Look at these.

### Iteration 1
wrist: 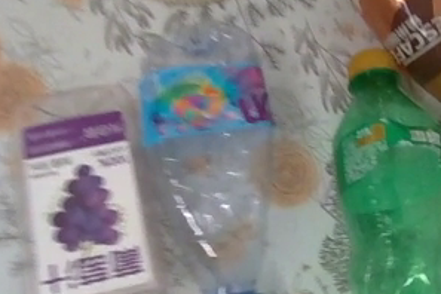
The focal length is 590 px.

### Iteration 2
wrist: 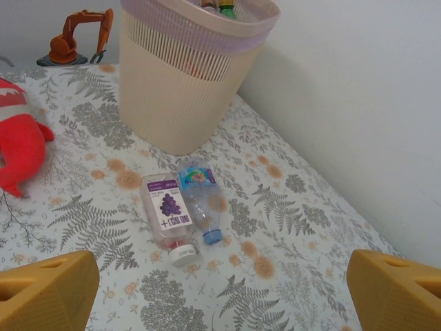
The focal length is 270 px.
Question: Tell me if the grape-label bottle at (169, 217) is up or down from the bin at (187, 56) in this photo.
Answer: Down

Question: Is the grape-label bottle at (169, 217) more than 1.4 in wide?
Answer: Yes

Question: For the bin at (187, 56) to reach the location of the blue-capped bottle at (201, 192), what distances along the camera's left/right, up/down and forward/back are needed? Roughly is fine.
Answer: 1 in right; 8 in down; 3 in forward

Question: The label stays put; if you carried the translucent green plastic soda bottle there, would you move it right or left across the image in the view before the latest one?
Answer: Left

